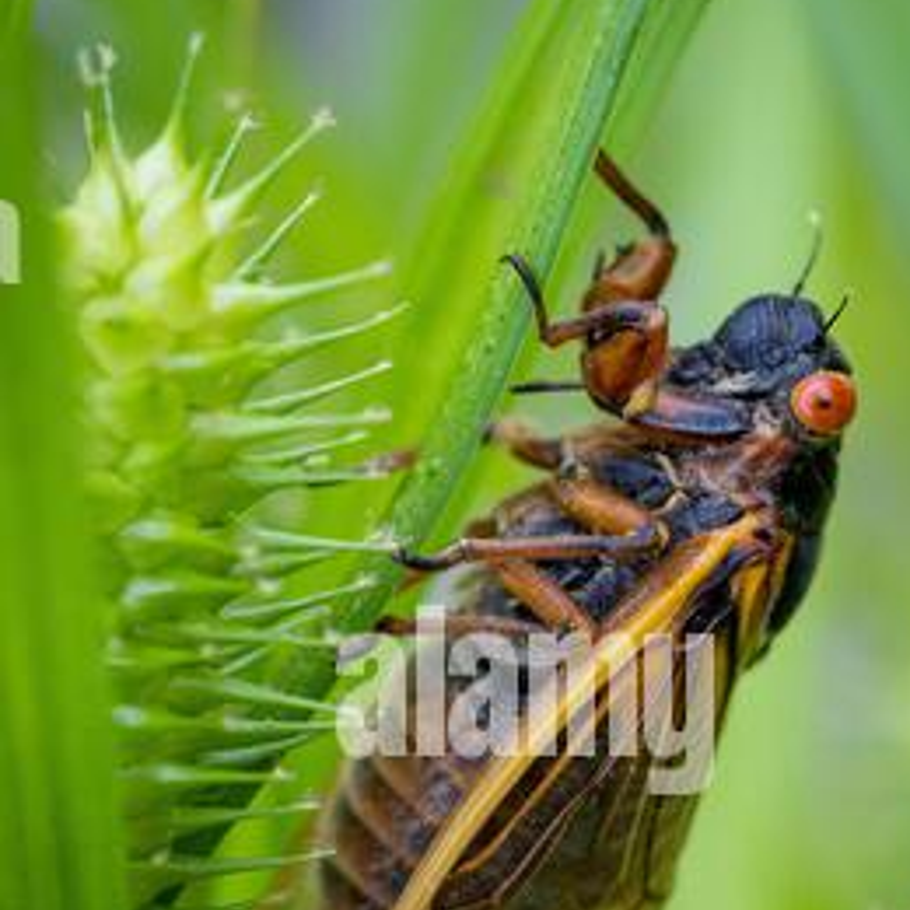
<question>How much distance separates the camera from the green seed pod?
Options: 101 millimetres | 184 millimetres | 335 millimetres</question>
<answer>101 millimetres</answer>
